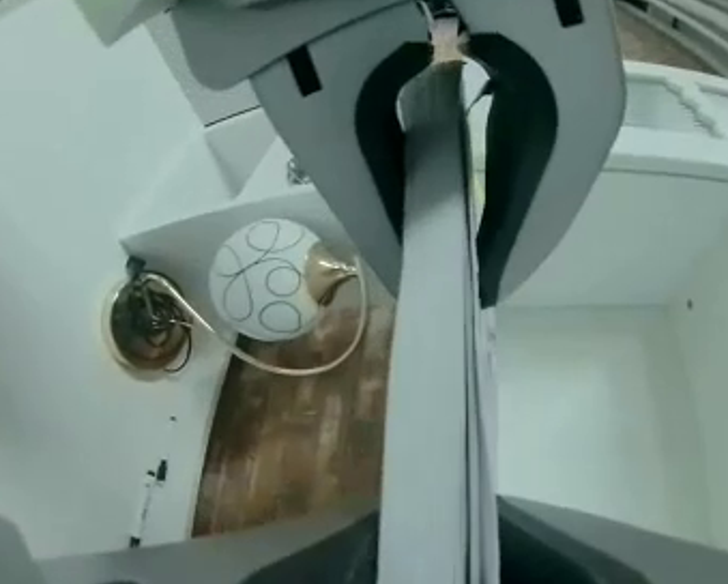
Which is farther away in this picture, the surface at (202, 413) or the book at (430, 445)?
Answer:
The surface at (202, 413)
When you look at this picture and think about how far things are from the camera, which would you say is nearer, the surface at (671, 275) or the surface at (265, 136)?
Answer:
The surface at (671, 275)
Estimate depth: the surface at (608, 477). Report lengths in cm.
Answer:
25.1 cm
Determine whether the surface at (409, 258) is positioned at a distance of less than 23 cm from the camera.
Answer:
Yes
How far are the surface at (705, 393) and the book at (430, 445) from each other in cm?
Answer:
40.7 cm
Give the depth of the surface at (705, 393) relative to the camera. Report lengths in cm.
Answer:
22.9 cm
